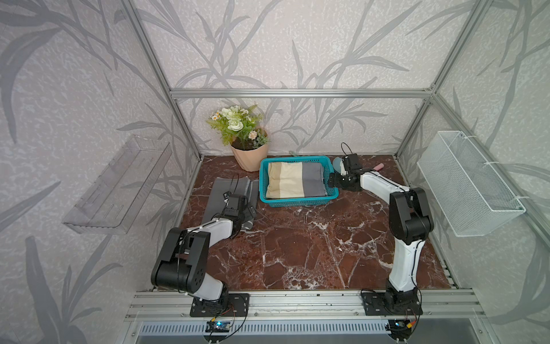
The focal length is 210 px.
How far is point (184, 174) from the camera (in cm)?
113.7
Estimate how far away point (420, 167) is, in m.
0.893
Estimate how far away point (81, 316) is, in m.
0.583
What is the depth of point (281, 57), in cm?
86.7
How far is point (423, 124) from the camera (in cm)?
106.3
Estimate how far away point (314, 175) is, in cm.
104.7
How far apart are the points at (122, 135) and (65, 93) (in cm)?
20.1
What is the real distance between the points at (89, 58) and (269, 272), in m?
0.898
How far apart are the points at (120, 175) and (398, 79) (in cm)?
116.6
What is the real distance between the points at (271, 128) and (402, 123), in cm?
69.6
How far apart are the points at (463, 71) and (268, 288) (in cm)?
112.4
